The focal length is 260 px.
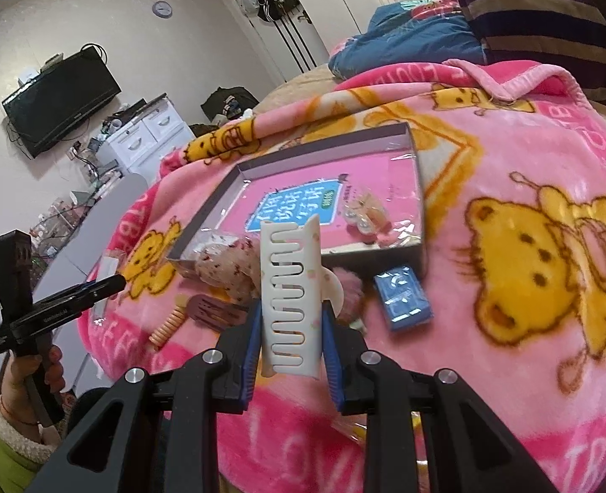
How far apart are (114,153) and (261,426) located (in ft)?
4.94

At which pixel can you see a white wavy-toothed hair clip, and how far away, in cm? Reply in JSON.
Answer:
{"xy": [291, 291], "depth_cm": 10.9}

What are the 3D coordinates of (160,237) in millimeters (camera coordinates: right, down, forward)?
(-289, -18, 471)

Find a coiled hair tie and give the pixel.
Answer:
[166,327]

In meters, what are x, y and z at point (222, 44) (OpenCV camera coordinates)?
(-0.868, -2.262, 2.136)

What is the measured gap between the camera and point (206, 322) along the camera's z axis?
25.1 cm

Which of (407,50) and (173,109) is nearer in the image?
(407,50)

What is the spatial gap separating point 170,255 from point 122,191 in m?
1.11

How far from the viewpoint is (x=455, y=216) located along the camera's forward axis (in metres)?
0.22

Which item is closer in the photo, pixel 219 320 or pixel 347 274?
pixel 347 274

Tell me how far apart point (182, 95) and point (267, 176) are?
6.718 feet

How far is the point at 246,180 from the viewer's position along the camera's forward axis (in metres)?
0.46

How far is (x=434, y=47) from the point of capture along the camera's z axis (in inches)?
15.72

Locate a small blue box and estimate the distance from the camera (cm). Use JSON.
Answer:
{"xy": [403, 300], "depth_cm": 16.2}

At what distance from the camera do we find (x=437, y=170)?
27.0 centimetres

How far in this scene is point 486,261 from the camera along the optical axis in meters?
0.17

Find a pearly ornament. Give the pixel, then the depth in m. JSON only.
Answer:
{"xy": [367, 215], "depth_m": 0.236}

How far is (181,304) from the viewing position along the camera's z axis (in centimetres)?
27.5

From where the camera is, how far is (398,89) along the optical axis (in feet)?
1.37

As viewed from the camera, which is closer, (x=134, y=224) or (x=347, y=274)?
(x=347, y=274)

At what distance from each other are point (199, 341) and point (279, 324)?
0.18m
